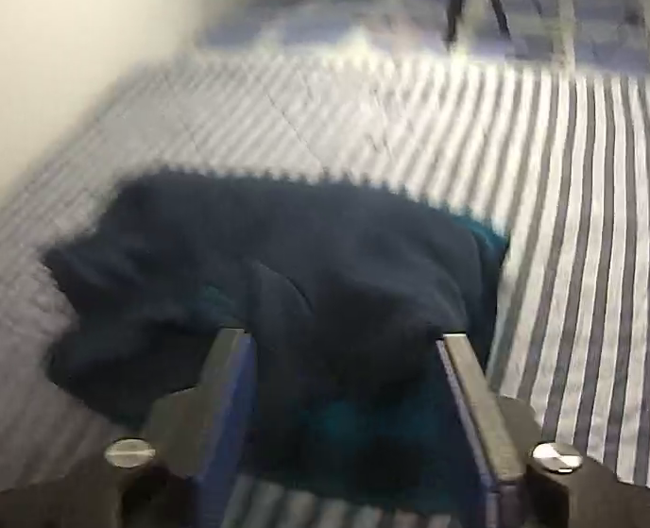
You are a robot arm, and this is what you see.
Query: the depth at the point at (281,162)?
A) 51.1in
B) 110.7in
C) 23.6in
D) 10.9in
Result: C
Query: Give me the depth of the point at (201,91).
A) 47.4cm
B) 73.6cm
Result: B
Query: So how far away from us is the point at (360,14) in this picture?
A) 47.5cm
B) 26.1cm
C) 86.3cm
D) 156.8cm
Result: C
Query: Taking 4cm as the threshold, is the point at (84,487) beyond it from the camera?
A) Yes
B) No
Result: A
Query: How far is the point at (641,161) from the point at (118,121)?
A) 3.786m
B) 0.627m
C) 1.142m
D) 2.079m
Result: B
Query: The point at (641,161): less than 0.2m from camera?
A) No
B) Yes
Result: A
